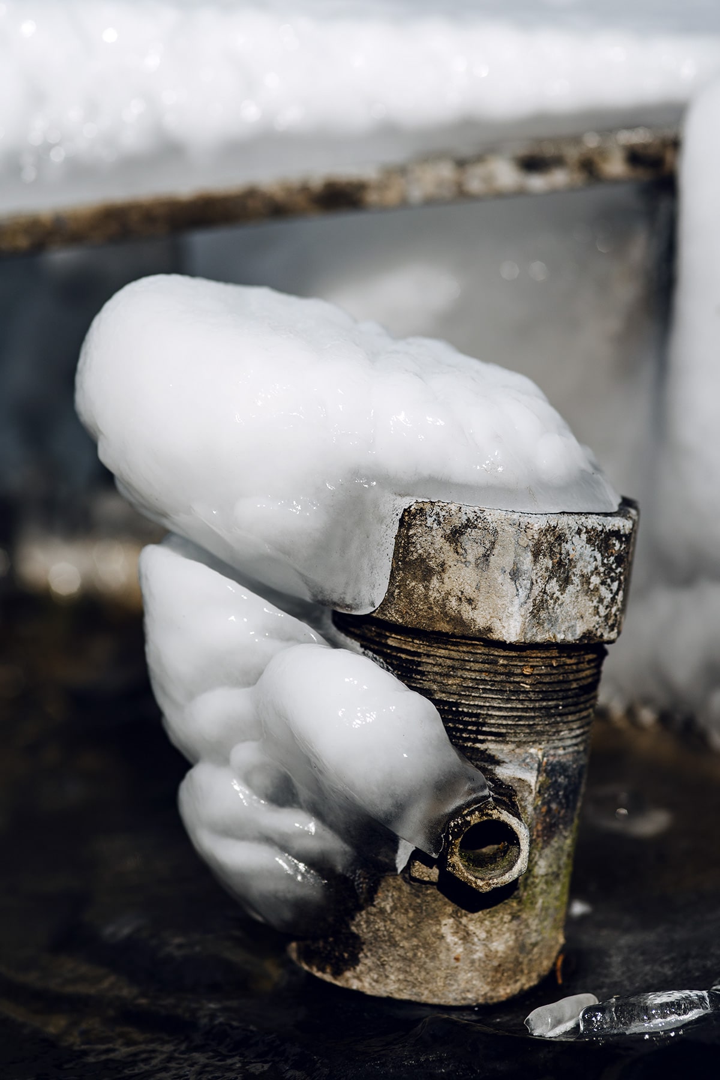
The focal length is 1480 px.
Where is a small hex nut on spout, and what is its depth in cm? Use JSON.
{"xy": [487, 846], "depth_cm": 44.3}
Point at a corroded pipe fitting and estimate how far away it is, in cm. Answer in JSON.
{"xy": [510, 725], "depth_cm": 43.9}
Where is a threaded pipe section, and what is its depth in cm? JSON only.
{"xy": [490, 683], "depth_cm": 43.7}
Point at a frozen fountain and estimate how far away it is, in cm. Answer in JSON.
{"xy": [413, 627], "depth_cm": 43.2}
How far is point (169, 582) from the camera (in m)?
0.464
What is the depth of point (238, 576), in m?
0.466
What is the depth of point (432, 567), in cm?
42.6
